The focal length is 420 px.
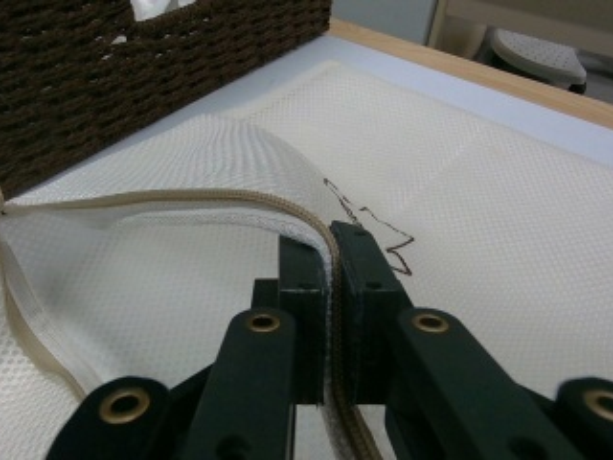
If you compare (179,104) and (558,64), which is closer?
(179,104)

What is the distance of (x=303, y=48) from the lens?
40.9 cm

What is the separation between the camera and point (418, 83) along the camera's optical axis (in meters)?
0.366

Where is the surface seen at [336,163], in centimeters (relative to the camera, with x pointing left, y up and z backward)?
(-1.9, 4.4, -27.8)

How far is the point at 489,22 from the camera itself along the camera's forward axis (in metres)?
1.260

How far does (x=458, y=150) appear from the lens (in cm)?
29.6

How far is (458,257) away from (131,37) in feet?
0.791

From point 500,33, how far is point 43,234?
72.52 inches

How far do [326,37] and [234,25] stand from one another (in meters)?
0.136

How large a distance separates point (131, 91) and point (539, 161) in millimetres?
283

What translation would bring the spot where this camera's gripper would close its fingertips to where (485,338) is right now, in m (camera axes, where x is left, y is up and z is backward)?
(-0.078, -0.043, -0.080)

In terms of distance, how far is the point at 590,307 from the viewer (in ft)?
0.679

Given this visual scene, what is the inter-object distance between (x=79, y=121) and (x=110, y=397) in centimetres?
25.3

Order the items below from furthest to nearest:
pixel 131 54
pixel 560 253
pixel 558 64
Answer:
pixel 558 64
pixel 131 54
pixel 560 253

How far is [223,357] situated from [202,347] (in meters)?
0.129

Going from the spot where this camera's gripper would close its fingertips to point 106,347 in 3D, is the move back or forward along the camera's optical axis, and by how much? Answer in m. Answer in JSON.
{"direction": "forward", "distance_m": 0.067}

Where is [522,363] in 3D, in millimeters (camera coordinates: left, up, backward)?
(-93, -58, -184)

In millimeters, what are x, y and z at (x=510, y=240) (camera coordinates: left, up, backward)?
(-113, -6, -237)

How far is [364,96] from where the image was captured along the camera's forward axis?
34.3 cm

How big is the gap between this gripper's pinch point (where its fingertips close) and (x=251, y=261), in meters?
0.110

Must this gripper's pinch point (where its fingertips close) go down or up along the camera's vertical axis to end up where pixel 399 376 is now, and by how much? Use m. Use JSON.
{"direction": "down", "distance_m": 0.019}

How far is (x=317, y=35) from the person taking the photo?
0.417 m

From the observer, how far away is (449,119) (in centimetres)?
32.3

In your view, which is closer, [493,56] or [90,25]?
[90,25]

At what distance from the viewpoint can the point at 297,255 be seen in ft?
0.306

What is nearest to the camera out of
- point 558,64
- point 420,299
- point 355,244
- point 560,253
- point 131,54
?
point 355,244

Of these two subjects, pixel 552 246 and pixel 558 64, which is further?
pixel 558 64
